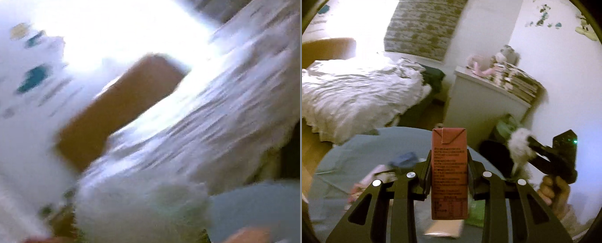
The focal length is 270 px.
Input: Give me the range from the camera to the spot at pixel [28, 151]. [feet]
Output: 8.1 ft
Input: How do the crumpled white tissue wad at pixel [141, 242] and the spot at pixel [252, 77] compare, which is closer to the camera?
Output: The crumpled white tissue wad at pixel [141, 242]
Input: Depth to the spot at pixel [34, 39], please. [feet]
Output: 8.8 ft
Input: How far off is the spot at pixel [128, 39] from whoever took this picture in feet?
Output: 9.8 ft
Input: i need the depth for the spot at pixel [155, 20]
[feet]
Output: 8.9 ft
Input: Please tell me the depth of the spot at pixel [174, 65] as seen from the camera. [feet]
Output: 9.7 ft
